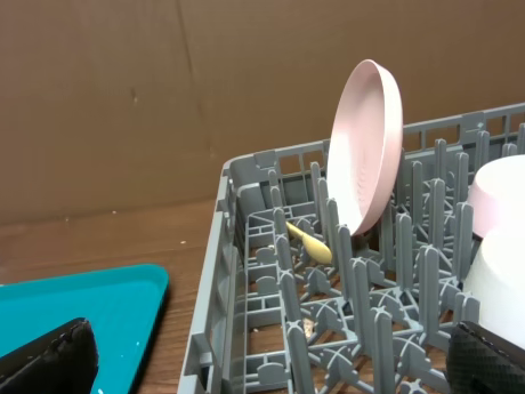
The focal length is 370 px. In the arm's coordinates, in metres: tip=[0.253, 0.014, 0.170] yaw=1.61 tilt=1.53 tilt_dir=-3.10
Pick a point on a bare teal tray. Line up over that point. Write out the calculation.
Bare teal tray: pixel (34, 314)
Going straight down, the gripper lands: below the picture
Gap right in the picture: about -0.315 m
Gap up in the picture: about 0.258 m
Picture right, in the arm's axes = (cos(yaw), sin(yaw)) = (cos(1.61), sin(1.61)) = (-0.039, 0.999)
Picture up, in the arm's axes = (-sin(yaw), cos(yaw)) = (-0.999, -0.039)
Move = gap right * picture right + gap up * picture up = -0.315 * (-0.039, 0.999) + 0.258 * (-0.999, -0.039) = (-0.245, -0.325) m
New position = tip + move = (0.253, 0.014) + (-0.245, -0.325) = (0.008, -0.311) m
Distance to move = sqrt((-0.245)^2 + (-0.325)^2) = 0.407 m
Lined up before moving (within 0.02 m)? 0.407 >= 0.02, so no
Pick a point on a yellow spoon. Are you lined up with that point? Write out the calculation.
Yellow spoon: pixel (307, 242)
Going straight down, the gripper lands: below the picture
Gap right in the picture: about 0.013 m
Gap up in the picture: about 0.226 m
Picture right, in the arm's axes = (cos(yaw), sin(yaw)) = (cos(1.61), sin(1.61)) = (-0.039, 0.999)
Picture up, in the arm's axes = (-sin(yaw), cos(yaw)) = (-0.999, -0.039)
Move = gap right * picture right + gap up * picture up = 0.013 * (-0.039, 0.999) + 0.226 * (-0.999, -0.039) = (-0.226, 0.004) m
New position = tip + move = (0.253, 0.014) + (-0.226, 0.004) = (0.027, 0.018) m
Distance to move = sqrt((-0.226)^2 + 0.004^2) = 0.226 m
Lined up (within 0.02 m)? 0.226 >= 0.02, so no
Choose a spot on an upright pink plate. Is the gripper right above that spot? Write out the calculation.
Upright pink plate: pixel (366, 144)
Going straight down, the gripper lands: below the picture
Gap right in the picture: about 0.095 m
Gap up in the picture: about 0.332 m
Picture right, in the arm's axes = (cos(yaw), sin(yaw)) = (cos(1.61), sin(1.61)) = (-0.039, 0.999)
Picture up, in the arm's axes = (-sin(yaw), cos(yaw)) = (-0.999, -0.039)
Move = gap right * picture right + gap up * picture up = 0.095 * (-0.039, 0.999) + 0.332 * (-0.999, -0.039) = (-0.335, 0.082) m
New position = tip + move = (0.253, 0.014) + (-0.335, 0.082) = (-0.082, 0.096) m
Distance to move = sqrt((-0.335)^2 + 0.082^2) = 0.345 m
Lined up (within 0.02 m)? 0.345 >= 0.02, so no
